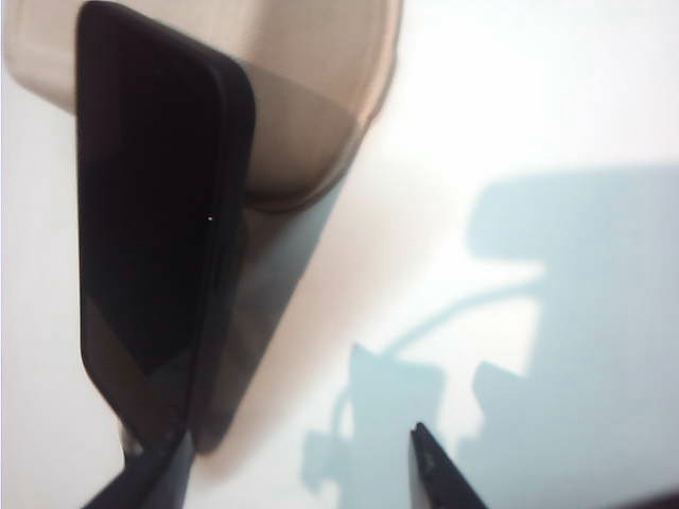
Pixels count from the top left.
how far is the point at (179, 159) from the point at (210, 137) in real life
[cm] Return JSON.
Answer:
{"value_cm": 1.6}
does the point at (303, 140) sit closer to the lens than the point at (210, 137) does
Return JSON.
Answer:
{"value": false}
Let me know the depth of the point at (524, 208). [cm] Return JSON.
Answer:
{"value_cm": 14.9}
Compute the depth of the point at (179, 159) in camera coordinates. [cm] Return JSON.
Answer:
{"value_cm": 13.7}
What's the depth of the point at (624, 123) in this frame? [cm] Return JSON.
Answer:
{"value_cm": 13.6}
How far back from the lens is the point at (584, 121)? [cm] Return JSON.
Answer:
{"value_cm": 14.1}
